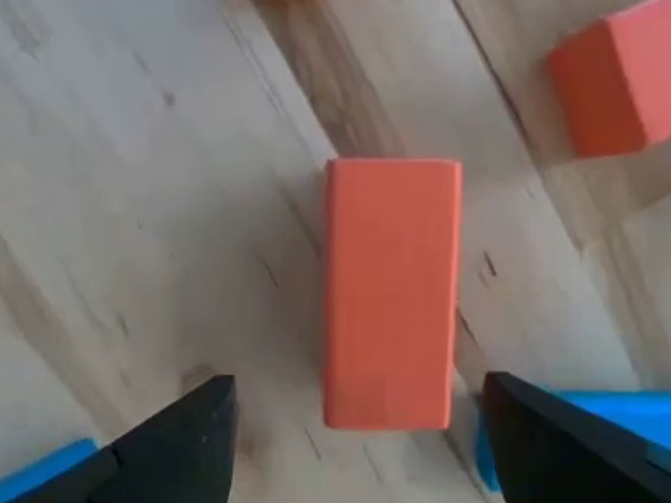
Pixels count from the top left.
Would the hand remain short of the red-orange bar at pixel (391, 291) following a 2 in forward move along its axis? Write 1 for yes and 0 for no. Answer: 0
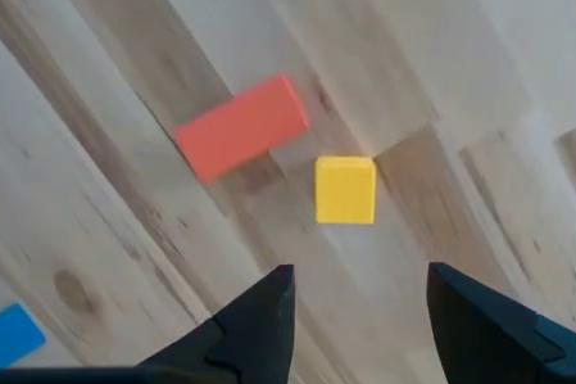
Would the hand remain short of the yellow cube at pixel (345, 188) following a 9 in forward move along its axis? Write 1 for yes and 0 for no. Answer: 0
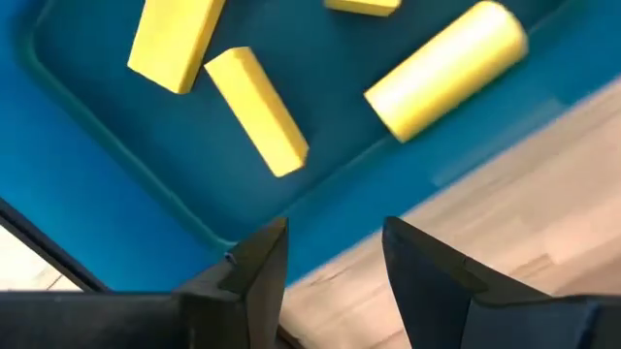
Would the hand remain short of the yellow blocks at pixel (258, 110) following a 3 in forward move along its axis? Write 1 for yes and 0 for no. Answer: 0
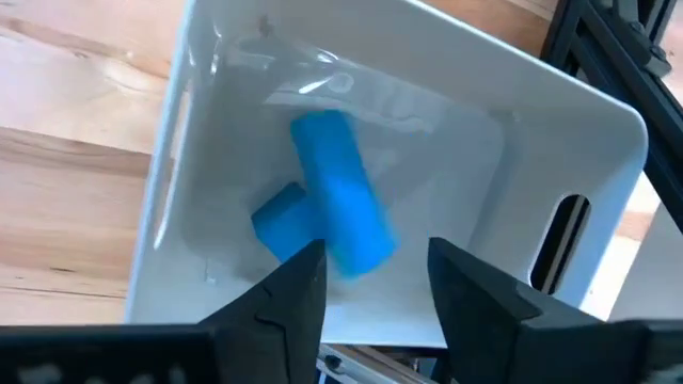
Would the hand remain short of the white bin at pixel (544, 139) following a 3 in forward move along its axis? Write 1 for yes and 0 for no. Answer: 1
